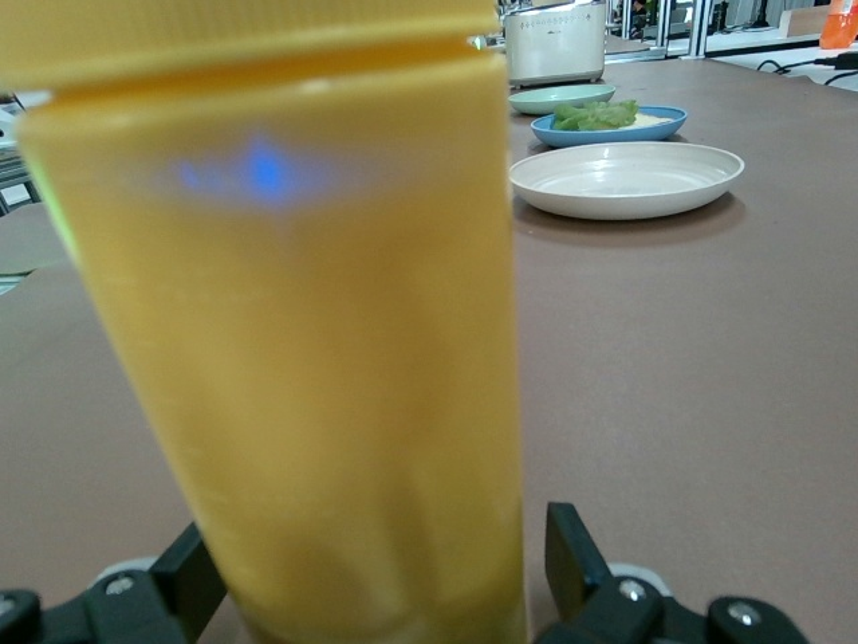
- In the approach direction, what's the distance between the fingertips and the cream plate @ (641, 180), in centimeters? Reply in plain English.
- Ignoring sideways offset, the cream plate @ (641, 180) is ahead of the fingertips along the gripper's axis by 33.8 centimeters.
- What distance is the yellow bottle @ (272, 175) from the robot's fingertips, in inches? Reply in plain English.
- The Euclidean distance from the gripper fingertips to the yellow bottle @ (272, 175) is 5.0 inches.
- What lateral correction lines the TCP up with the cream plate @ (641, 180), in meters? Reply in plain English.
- Taken left-right from the claw, the cream plate @ (641, 180) is located 0.210 meters to the right.
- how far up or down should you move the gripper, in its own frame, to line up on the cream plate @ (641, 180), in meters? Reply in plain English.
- The TCP, moving up or down in the gripper's frame to center on the cream plate @ (641, 180), needs to go 0.156 meters up.
